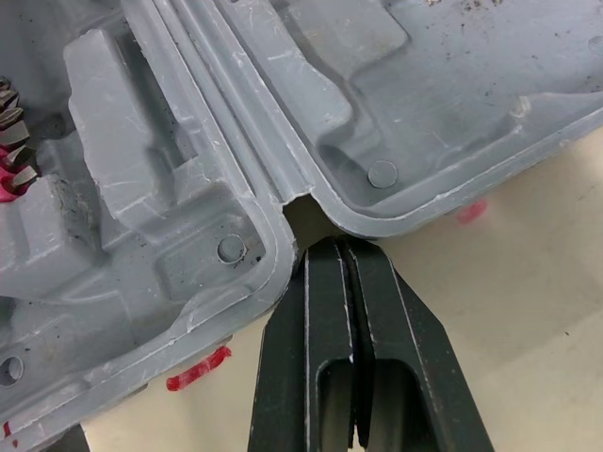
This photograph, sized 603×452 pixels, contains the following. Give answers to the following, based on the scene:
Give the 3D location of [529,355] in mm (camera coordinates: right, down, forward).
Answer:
(63, 36, 102)

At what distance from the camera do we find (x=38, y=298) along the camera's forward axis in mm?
109

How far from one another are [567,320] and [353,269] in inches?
2.79

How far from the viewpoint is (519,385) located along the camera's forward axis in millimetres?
100

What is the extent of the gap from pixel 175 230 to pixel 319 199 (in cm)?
4.6

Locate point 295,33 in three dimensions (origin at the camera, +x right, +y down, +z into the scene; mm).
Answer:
(-2, -59, 113)

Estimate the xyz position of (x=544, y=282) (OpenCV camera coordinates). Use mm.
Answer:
(69, 16, 105)

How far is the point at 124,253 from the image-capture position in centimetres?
10.9

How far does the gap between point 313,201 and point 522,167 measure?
0.162 feet

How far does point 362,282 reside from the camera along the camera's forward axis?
0.229 feet

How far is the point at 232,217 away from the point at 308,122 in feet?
0.109

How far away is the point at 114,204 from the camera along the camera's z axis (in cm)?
9.8

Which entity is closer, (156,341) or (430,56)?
(156,341)

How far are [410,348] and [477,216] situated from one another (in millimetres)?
63

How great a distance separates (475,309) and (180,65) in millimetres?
107

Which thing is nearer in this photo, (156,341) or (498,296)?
(156,341)

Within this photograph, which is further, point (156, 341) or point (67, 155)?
point (67, 155)

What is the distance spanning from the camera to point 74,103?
0.354 ft

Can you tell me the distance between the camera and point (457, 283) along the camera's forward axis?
0.107m

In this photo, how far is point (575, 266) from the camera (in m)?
0.104

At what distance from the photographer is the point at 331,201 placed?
81mm
